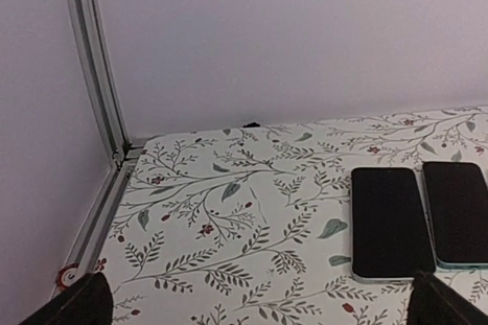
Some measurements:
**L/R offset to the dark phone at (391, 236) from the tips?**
The left/right displacement of the dark phone at (391, 236) relative to the tool tip is 4.5 inches right.

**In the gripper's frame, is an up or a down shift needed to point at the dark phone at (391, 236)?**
In gripper coordinates, the vertical direction toward the dark phone at (391, 236) is down.

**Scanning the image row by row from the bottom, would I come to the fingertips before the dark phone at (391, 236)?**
Yes.

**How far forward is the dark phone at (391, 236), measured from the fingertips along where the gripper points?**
In the pointing direction, the distance still to close between the jaws and the dark phone at (391, 236) is 5.8 inches.

